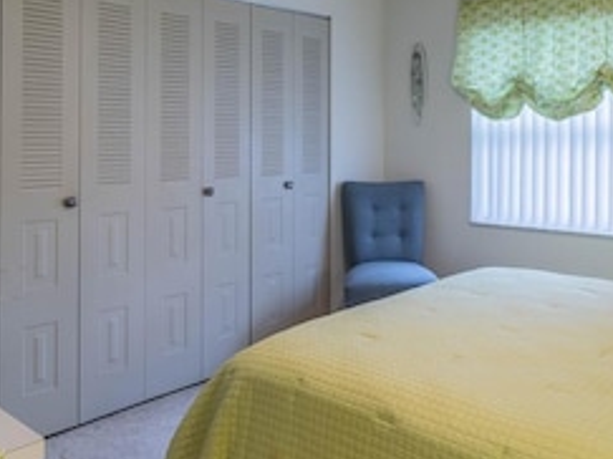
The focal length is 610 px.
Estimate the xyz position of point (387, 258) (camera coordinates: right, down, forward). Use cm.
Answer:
(57, 17, 400)

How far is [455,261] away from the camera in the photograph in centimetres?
401

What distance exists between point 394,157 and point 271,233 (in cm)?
108

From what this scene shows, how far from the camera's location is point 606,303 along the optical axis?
2223 millimetres

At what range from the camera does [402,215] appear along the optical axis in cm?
400

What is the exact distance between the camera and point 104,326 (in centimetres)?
324

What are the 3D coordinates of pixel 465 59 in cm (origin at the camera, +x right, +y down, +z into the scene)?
(104, -109, 366)

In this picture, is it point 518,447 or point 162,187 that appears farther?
point 162,187

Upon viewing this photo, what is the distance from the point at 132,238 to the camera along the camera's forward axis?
3268mm

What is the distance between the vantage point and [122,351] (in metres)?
3.31

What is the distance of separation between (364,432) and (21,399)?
1.95 metres

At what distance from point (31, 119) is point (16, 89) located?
0.14m

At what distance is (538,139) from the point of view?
3.45m

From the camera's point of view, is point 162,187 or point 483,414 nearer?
point 483,414

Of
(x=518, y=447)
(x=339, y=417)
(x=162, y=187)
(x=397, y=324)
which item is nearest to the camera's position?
(x=518, y=447)

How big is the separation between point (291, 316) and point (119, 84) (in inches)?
67.8

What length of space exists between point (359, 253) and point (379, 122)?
0.99 metres

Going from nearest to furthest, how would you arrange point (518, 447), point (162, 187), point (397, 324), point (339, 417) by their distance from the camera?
point (518, 447), point (339, 417), point (397, 324), point (162, 187)

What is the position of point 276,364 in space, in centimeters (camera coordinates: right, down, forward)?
(-5, 38, 193)

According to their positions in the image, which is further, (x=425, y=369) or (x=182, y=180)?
(x=182, y=180)

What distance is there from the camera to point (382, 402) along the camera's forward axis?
5.37 feet

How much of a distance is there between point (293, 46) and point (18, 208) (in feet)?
5.52

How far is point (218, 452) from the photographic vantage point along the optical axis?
199cm
